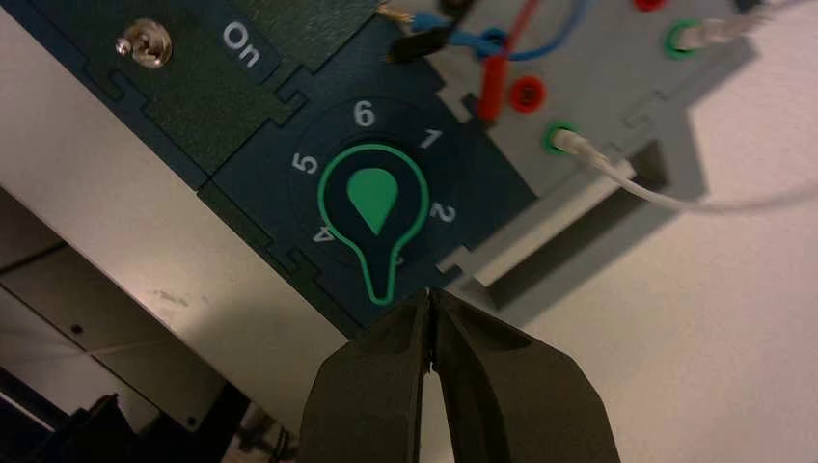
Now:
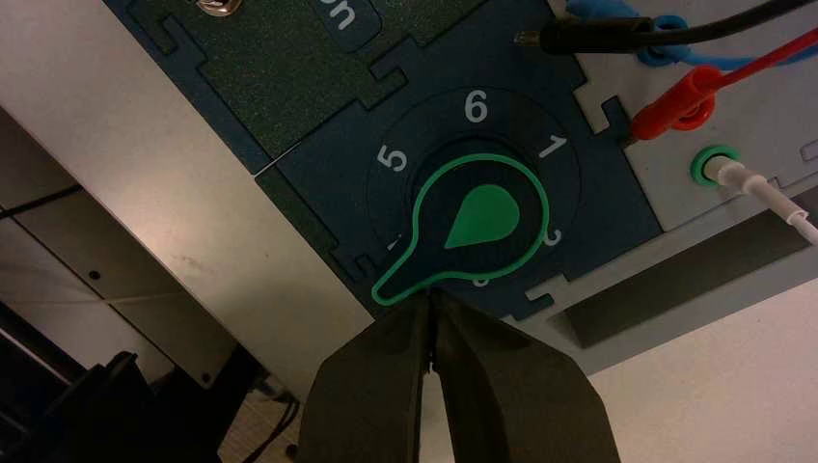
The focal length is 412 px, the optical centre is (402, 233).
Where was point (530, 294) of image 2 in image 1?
[440, 267]
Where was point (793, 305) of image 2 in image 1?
[705, 268]
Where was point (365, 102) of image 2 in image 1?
[277, 121]
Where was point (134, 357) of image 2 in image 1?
[115, 398]
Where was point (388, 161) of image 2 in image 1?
[302, 166]
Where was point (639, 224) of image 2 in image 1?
[514, 193]
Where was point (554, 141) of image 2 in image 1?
[430, 133]
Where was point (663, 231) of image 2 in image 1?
[536, 197]
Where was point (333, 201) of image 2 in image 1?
[262, 204]
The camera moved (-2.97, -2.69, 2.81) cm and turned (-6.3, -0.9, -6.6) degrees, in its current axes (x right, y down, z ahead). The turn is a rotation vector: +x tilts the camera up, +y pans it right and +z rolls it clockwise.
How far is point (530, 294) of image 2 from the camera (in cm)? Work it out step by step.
In image 1: (440, 267)
Lens distortion: small
With the camera's turn undone = (440, 267) rotated by (6.3, 0.9, 6.6) degrees = (445, 226)
Shift in x = 445 - 530 = -85 px
Pixels from centre = 445 - 402 = 43 px
Depth = (focal length * move right - pixels from centre * move ahead) / shift = (412 * (-2.97) - 43 * 2.81) / (-85) = (-1223.64 - 120.83) / (-85) = -1344.47 / (-85) = 15.8 cm
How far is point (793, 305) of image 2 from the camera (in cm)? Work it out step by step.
In image 1: (705, 268)
Lens distortion: small
With the camera's turn undone = (705, 268) rotated by (6.3, 0.9, 6.6) degrees = (709, 258)
Shift in x = 709 - 793 = -84 px
Pixels from centre = 709 - 402 = 307 px
Depth = (focal length * move right - pixels from centre * move ahead) / shift = (412 * (-2.97) - 307 * 2.81) / (-84) = (-1223.64 - 862.67) / (-84) = -2086.31 / (-84) = 24.8 cm
